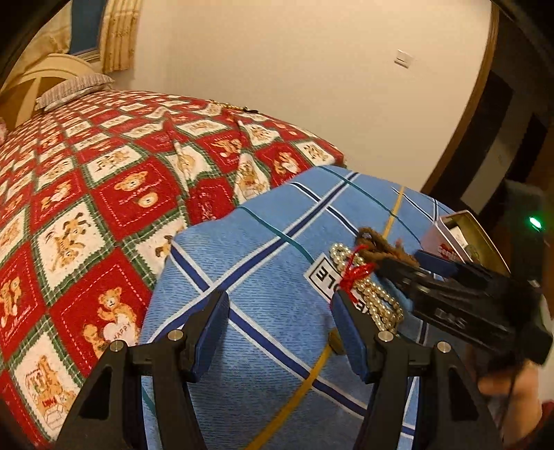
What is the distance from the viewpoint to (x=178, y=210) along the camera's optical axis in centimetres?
18.8

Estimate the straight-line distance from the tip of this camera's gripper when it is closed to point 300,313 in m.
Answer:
0.021

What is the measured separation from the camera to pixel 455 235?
277 mm

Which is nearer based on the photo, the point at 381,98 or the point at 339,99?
the point at 381,98

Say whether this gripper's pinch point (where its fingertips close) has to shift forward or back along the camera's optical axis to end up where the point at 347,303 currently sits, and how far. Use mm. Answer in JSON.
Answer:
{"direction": "back", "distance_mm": 35}

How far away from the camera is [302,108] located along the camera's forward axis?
1.186 meters

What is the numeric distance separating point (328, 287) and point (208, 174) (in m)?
0.177

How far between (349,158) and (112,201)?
1348 millimetres

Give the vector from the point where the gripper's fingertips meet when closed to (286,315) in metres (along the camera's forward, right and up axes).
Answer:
(-0.001, 0.005, -0.014)

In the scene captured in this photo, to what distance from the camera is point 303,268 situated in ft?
0.529

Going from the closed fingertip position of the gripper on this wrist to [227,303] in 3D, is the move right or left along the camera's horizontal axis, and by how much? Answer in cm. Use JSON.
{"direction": "left", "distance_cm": 2.9}

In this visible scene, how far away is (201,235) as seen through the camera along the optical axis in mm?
140

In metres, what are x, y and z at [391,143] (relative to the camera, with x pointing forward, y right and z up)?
(1.062, 0.673, 0.577)

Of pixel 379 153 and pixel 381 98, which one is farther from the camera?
pixel 379 153

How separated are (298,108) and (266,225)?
132.2 cm

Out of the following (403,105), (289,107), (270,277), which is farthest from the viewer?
(289,107)

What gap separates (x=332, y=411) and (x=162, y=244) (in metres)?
0.180

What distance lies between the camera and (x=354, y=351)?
7.4 centimetres

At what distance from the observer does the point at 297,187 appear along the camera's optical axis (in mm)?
230

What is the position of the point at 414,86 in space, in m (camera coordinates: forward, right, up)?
(0.778, 0.751, 0.852)

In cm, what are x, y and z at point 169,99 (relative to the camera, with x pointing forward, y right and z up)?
(51.3, -35.9, 45.4)

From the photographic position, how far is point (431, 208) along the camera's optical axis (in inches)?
12.31

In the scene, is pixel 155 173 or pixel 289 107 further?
pixel 289 107

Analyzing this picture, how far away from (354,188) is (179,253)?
0.756ft

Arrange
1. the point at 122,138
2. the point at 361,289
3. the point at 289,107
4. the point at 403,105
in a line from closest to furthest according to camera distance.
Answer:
the point at 361,289
the point at 122,138
the point at 403,105
the point at 289,107

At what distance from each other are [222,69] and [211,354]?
1.775 meters

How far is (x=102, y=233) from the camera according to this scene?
0.470ft
